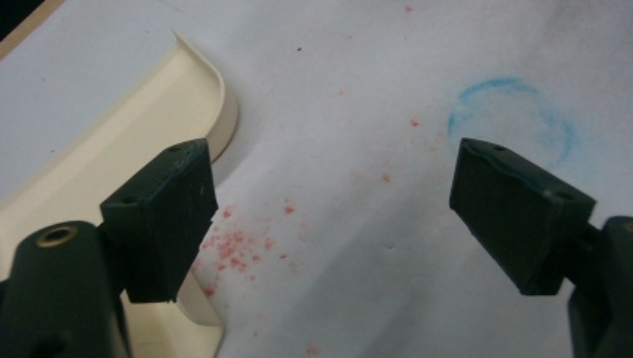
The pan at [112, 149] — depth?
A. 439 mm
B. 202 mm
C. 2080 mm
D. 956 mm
B
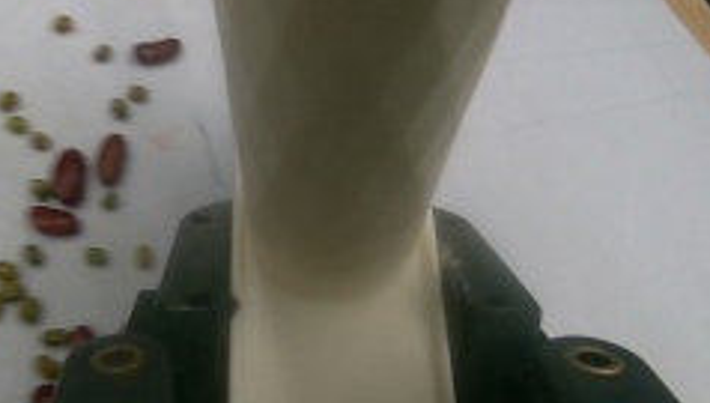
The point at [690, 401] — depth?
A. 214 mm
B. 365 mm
A
